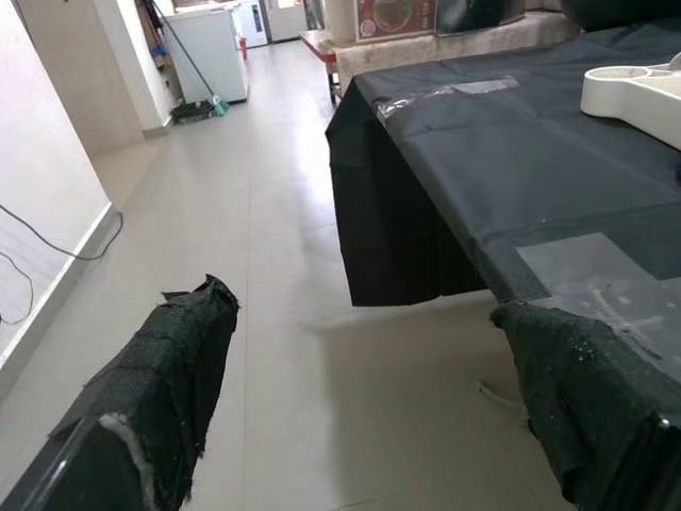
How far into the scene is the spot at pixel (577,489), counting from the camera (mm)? 73 mm
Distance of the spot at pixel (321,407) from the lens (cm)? 102.7 cm
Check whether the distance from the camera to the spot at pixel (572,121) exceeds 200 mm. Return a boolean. True
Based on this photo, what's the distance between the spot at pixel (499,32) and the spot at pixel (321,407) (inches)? 39.4 in
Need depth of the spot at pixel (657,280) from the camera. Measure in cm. 22.4 cm
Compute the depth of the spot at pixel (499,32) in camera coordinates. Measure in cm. 105.8 cm
